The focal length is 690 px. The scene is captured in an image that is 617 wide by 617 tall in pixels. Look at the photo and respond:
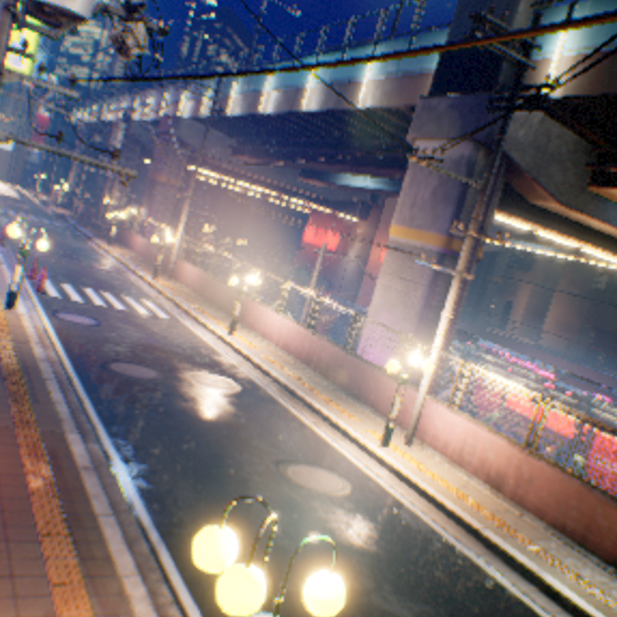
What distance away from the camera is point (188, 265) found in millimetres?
33999

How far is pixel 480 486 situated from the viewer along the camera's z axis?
14.1 metres

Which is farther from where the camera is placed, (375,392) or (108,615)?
(375,392)

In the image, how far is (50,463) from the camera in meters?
9.75

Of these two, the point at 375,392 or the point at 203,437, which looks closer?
the point at 203,437

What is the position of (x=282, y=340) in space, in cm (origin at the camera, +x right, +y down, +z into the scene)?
(-80, 114, 2373)

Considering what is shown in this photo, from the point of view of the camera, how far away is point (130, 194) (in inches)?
2225

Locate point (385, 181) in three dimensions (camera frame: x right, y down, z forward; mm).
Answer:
(4753, -7505, 40925)

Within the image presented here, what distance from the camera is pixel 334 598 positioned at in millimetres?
4310

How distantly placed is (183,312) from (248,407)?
457 inches

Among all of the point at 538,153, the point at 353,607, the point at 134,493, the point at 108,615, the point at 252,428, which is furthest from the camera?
the point at 538,153

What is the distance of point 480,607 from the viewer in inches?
365

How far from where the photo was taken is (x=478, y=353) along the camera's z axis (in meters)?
33.2

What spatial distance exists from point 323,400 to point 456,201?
6.96m

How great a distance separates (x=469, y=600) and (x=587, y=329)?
63.0m

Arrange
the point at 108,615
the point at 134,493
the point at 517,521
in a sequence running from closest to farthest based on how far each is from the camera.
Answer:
the point at 108,615 → the point at 134,493 → the point at 517,521

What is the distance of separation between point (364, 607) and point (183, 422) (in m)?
6.34

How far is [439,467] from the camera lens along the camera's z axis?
48.3 ft

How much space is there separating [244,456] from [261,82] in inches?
1108

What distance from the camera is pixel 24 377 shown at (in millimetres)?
13221

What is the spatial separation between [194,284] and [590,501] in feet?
77.0

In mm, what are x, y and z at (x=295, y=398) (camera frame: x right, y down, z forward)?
(-275, 2397, 18097)

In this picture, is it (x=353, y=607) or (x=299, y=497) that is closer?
(x=353, y=607)
